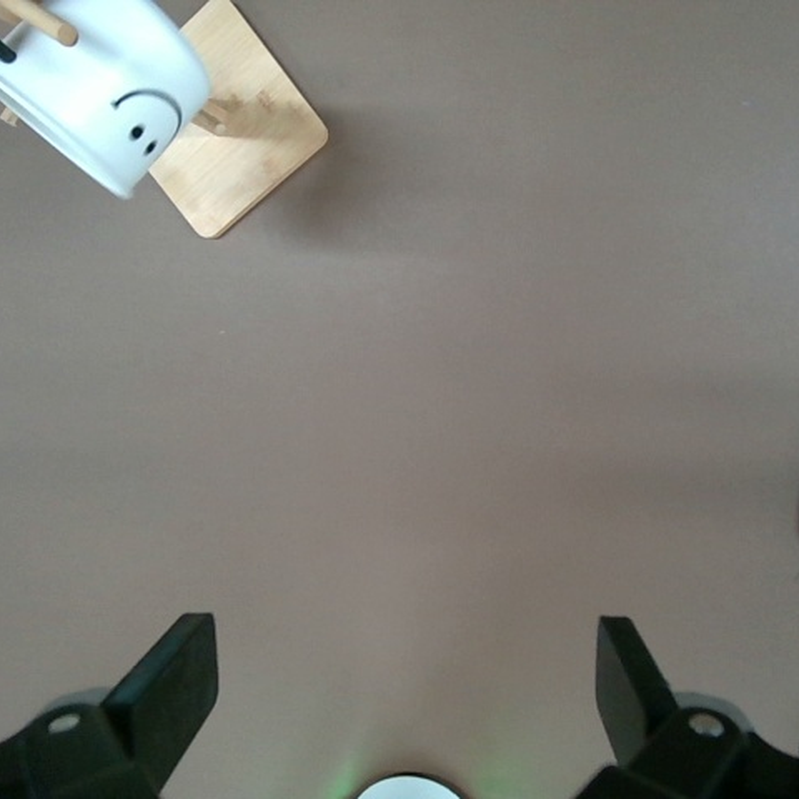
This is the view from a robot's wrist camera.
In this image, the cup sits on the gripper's left.
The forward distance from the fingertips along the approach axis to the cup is 19.1 cm.
